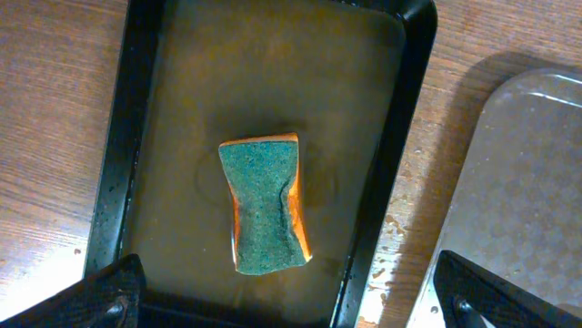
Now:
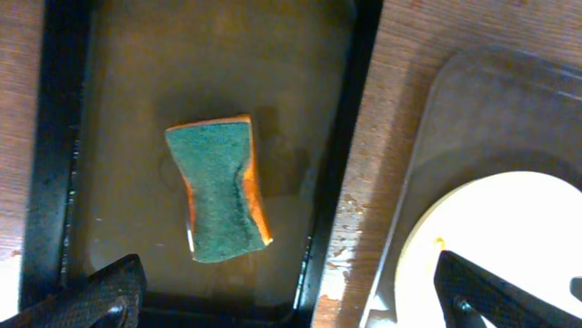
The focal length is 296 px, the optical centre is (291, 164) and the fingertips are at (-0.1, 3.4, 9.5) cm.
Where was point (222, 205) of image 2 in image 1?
[267, 220]
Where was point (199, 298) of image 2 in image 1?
[236, 308]
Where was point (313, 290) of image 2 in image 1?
[351, 310]
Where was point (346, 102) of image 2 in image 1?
[393, 123]
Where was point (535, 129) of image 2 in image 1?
out of view
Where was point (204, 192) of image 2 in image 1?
[251, 206]
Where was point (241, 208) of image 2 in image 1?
[284, 223]
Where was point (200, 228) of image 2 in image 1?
[245, 240]
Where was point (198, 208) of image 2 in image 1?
[244, 221]
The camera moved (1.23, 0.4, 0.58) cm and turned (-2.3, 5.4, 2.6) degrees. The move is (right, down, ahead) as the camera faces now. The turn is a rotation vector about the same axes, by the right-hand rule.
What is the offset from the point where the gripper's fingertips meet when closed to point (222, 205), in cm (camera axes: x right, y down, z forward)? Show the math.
In image 1: (267, 220)
Lens distortion: small
Corrected for the turn = (267, 220) rotated by (2.3, -5.4, -2.6) degrees = (241, 210)
Disparity in x = 241 - 222 = 19 px
Pixels from centre = 241 - 291 = -50 px
Depth = (focal length * move right - pixels from centre * move ahead) / disparity = (296 * 1.23 - (-50) * 0.58) / 19 = (364.08 - (-29)) / 19 = 393.08 / 19 = 20.7 cm
Right of the camera = (x - centre x) * depth / focal length = (222 - 291) * 20.7 / 296 = -4.8 cm
Down from the camera = (y - centre y) * depth / focal length = (205 - 164) * 20.7 / 296 = 2.9 cm
From the fingertips = (right, down, depth) - fingertips = (-4.8, 2.9, 20.7) - (-0.1, 3.4, 9.5) = (-4.7, -0.5, 11.2) cm
If I closed now, would that point be between the fingertips? no
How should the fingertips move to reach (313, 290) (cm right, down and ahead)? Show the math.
In image 1: (351, 310)
Lens distortion: small
Corrected for the turn = (351, 310) rotated by (2.3, -5.4, -2.6) degrees = (328, 291)
Disparity in x = 328 - 313 = 15 px
Pixels from centre = 328 - 291 = 37 px
Depth = (focal length * move right - pixels from centre * move ahead) / disparity = (296 * 1.23 - 37 * 0.58) / 15 = (364.08 - 21.46) / 15 = 342.62 / 15 = 22.8 cm
Right of the camera = (x - centre x) * depth / focal length = (313 - 291) * 22.8 / 296 = 1.7 cm
Down from the camera = (y - centre y) * depth / focal length = (290 - 164) * 22.8 / 296 = 9.7 cm
From the fingertips = (right, down, depth) - fingertips = (1.7, 9.7, 22.8) - (-0.1, 3.4, 9.5) = (1.8, 6.3, 13.3) cm
If I closed now, would that point be between the fingertips? no
